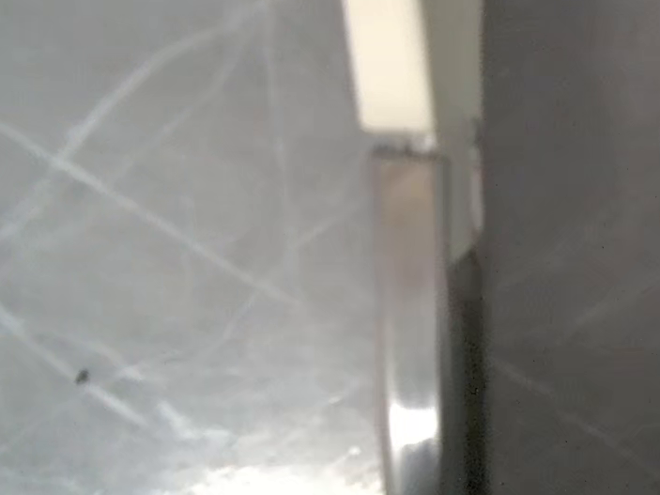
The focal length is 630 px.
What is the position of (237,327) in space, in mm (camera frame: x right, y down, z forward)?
(-11, 10, 95)

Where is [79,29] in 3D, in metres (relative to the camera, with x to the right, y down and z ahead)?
(-0.026, -0.023, 0.094)

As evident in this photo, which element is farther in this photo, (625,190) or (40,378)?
(40,378)

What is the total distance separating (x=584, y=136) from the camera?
7.4 centimetres

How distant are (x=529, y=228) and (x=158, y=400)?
0.183ft

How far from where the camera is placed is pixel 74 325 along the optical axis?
0.103 metres

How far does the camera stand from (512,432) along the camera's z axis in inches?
3.31

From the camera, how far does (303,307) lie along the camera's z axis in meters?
0.091

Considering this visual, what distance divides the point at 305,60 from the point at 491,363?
0.042 meters

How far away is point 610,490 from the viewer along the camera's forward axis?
0.263ft

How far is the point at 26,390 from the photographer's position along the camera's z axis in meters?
0.107

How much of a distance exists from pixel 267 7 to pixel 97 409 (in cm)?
5.6

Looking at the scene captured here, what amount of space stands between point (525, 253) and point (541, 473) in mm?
30

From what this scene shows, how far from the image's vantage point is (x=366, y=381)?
9.0cm

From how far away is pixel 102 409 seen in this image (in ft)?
0.342

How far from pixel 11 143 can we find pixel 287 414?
0.146 ft

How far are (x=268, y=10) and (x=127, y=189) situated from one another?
28 millimetres

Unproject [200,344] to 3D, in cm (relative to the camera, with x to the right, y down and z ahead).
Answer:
(-1.6, 1.2, 9.7)

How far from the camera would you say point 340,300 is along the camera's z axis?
0.089 m
